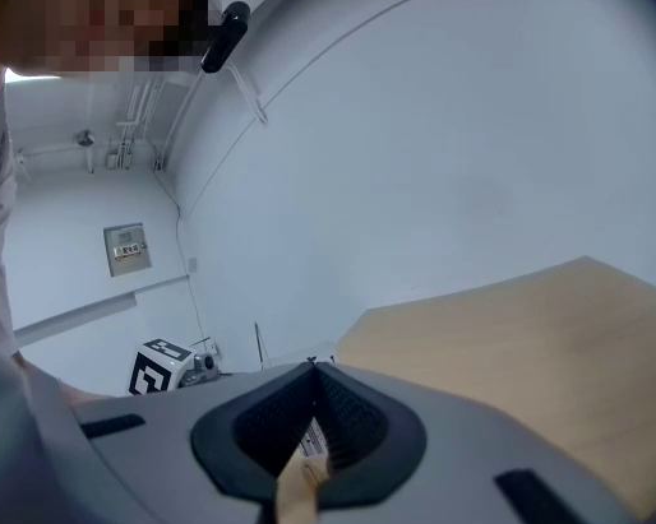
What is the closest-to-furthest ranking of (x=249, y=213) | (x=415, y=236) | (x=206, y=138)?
(x=415, y=236) → (x=249, y=213) → (x=206, y=138)

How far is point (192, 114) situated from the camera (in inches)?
55.05

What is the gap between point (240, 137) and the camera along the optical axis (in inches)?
45.13

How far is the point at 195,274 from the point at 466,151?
2473 mm

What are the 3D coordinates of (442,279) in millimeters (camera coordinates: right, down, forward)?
(465, 68, 731)

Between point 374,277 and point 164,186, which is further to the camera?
point 164,186

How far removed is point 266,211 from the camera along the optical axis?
115.0 centimetres

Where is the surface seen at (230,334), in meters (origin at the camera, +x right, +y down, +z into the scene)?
(-1.003, 0.750, 1.762)

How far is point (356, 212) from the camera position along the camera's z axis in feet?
2.843

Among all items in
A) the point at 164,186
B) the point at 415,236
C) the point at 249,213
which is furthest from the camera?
the point at 164,186

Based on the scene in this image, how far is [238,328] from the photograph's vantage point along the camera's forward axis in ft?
5.394

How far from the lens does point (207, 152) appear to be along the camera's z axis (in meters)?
1.391

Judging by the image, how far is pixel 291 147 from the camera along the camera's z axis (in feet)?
3.162

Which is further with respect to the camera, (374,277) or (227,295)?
(227,295)

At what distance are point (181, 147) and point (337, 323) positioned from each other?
2.422 meters

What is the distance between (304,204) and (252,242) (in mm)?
520

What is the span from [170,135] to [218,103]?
0.885m

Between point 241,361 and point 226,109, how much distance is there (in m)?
2.358

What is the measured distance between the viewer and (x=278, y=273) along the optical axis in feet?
3.940

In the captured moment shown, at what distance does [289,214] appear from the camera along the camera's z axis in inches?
41.84

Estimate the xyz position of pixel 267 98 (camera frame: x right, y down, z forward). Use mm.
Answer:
(-357, -1031, 976)

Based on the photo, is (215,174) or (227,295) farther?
(227,295)

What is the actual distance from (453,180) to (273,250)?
3.298 feet
